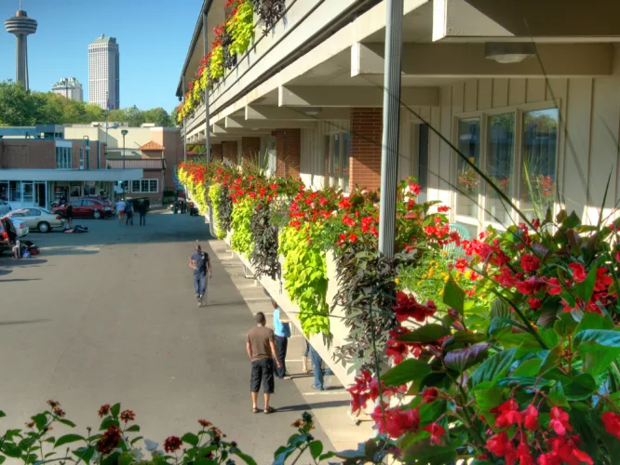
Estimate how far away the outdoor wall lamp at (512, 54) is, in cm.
560.5
